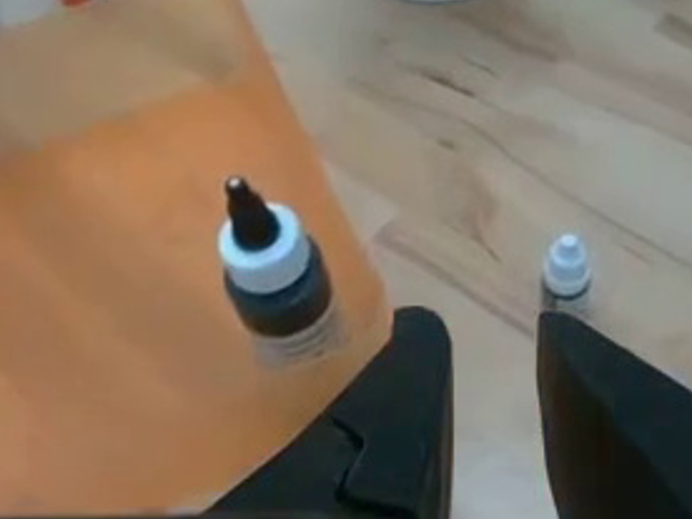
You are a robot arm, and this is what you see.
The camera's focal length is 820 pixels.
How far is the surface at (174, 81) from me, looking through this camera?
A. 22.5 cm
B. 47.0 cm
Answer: B
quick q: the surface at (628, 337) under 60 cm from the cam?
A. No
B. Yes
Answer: B
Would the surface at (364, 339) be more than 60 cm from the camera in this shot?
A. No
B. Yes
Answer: A
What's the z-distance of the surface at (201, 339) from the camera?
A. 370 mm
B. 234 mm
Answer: A
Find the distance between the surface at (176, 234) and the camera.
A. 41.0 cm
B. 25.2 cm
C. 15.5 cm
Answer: A
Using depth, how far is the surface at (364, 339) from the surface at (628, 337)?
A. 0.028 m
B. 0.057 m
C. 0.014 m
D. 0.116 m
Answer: D
